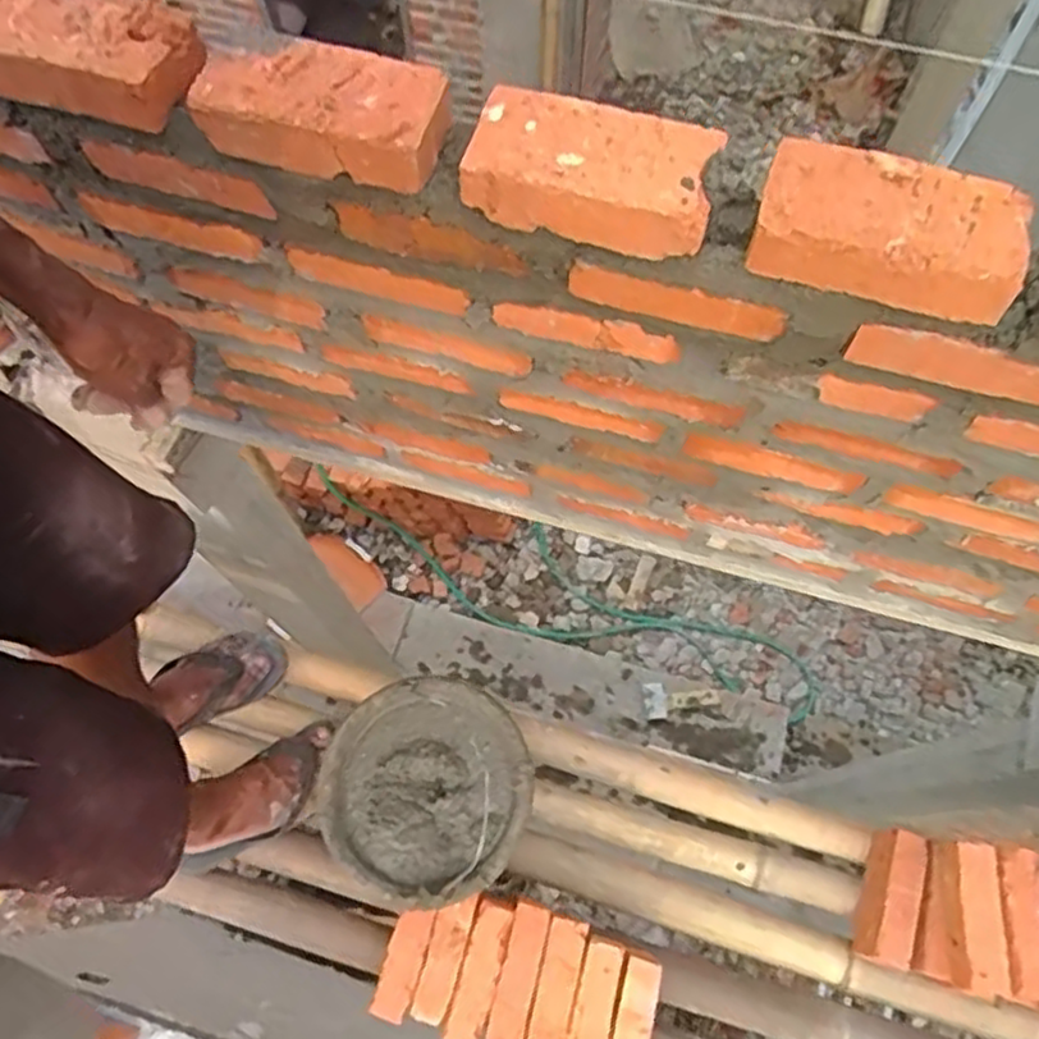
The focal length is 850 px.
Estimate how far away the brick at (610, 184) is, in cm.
54.9
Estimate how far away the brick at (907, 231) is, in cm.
51.9
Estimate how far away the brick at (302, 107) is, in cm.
57.0
